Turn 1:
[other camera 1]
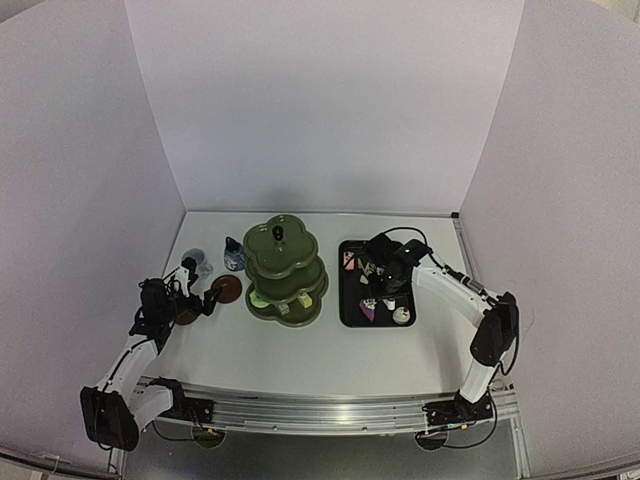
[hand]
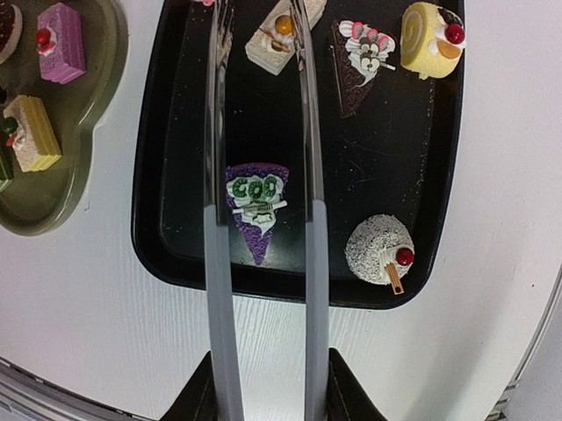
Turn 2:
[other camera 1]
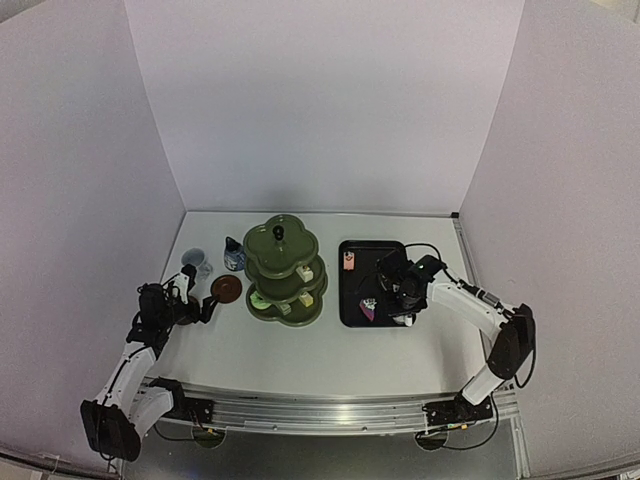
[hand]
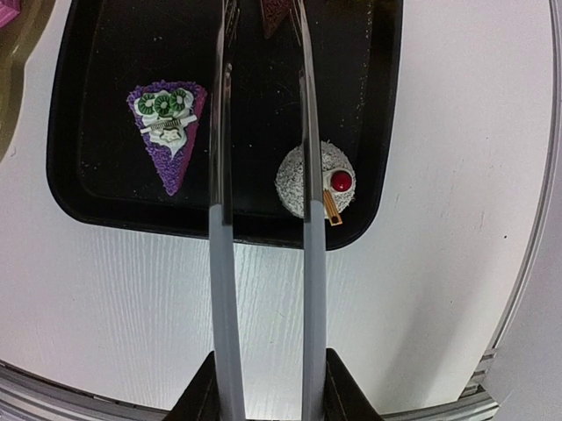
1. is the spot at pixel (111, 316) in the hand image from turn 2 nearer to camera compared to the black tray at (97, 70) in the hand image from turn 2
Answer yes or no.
no
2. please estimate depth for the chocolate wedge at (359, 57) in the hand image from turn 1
approx. 17.9 centimetres
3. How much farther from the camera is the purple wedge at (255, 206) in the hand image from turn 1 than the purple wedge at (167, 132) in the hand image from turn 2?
3.3 centimetres
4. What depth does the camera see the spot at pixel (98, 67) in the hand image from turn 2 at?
approx. 18.3 centimetres
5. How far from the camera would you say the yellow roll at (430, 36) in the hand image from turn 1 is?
approx. 16.7 centimetres
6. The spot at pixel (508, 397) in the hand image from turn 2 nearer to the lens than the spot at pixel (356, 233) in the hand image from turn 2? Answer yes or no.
no
